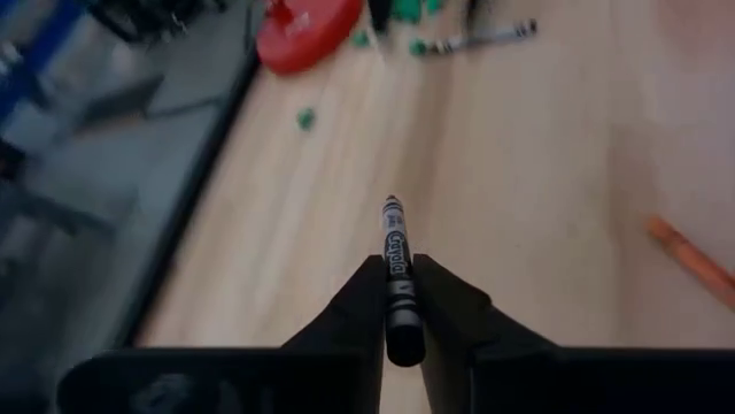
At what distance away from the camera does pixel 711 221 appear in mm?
181

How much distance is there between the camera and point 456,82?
0.308 metres

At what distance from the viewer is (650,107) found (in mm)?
220

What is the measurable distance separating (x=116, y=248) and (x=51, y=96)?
10.680 feet

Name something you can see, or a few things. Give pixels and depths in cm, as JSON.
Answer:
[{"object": "grey crayon", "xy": [395, 248], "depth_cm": 10.9}]

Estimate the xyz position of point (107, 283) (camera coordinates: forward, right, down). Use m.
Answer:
(2.091, -1.491, 0.414)

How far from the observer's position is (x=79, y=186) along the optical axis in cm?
298.5

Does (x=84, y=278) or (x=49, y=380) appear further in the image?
(x=84, y=278)

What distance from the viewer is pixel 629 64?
239mm

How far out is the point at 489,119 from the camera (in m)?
0.274

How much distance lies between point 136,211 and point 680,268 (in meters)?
2.696

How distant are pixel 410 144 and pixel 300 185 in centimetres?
11.1

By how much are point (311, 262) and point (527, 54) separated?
23.3cm

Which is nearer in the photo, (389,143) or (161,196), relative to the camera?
(389,143)

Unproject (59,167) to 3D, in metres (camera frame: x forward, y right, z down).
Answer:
(3.463, -2.927, -0.406)

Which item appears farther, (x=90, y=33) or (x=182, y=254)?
(x=90, y=33)

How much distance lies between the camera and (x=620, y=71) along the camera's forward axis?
0.787 feet

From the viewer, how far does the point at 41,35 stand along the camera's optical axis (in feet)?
12.901
